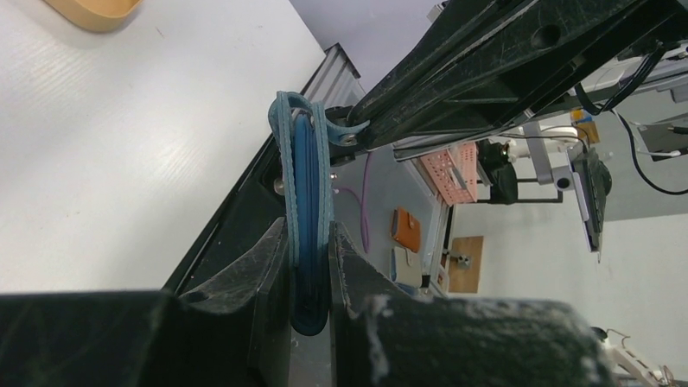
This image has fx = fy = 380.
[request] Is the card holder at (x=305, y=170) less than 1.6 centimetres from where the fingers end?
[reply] nope
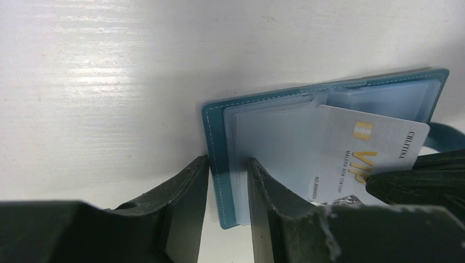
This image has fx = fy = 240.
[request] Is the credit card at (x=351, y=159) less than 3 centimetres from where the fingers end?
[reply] nope
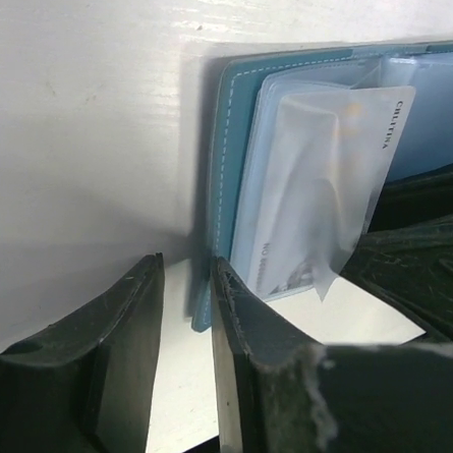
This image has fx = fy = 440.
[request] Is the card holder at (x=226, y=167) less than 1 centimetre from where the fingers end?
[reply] nope
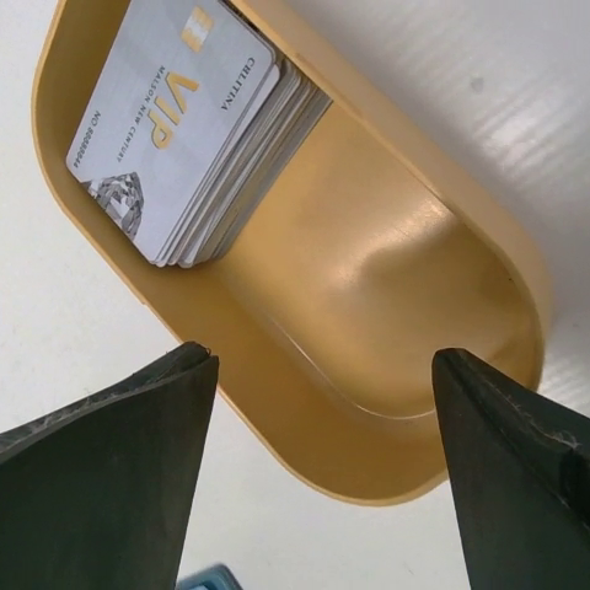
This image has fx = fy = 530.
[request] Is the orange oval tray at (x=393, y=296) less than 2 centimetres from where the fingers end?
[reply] nope
